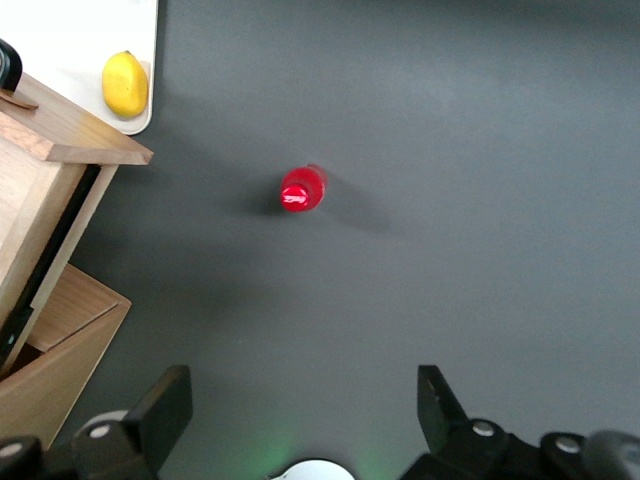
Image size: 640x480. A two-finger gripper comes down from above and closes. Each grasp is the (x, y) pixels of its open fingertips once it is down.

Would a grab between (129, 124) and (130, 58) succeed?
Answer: No

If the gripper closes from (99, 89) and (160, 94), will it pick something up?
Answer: Yes

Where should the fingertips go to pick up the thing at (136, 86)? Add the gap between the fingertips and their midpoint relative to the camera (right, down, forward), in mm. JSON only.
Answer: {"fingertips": [[97, 86], [161, 94]], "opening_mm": 89, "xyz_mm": [-268, -206, 525]}

